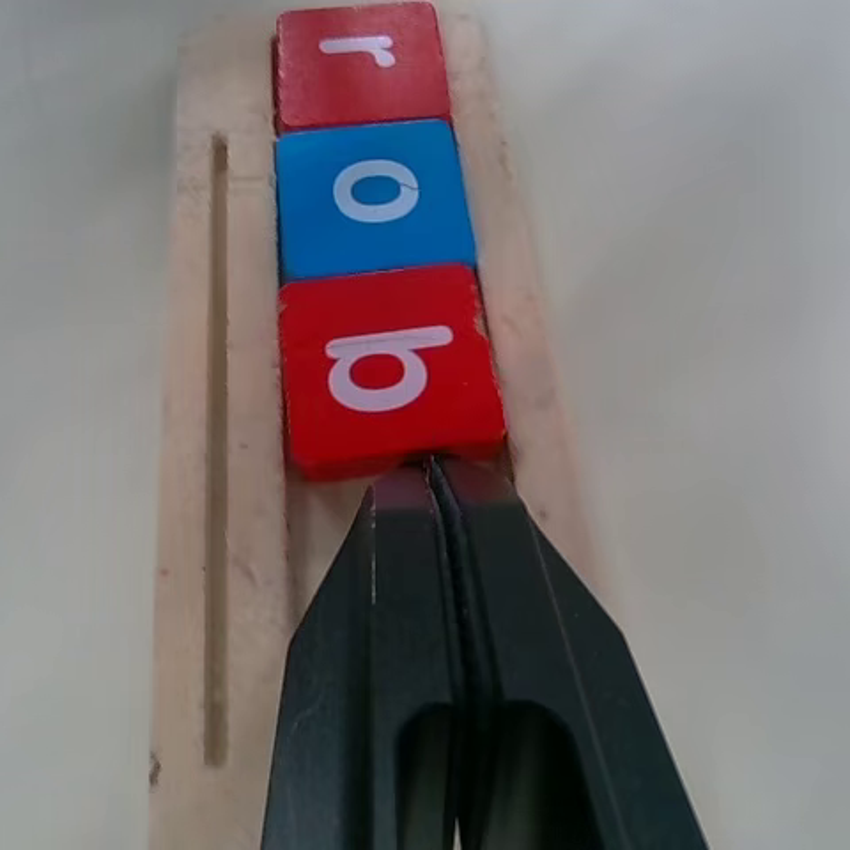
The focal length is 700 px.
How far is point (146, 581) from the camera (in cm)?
10.7
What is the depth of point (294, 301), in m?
0.104
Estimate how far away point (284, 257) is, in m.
0.109
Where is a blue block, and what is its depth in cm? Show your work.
Position in the image: (370, 193)
Edges: (278, 207), (463, 190)
Apparent size = √((463 − 278)² + (207 − 190)²) = 186 px
Physical size ≈ 3.0 cm
Depth = focal length × physical size ÷ apparent size = 700 × 3.0 ÷ 186 = 11.3 cm
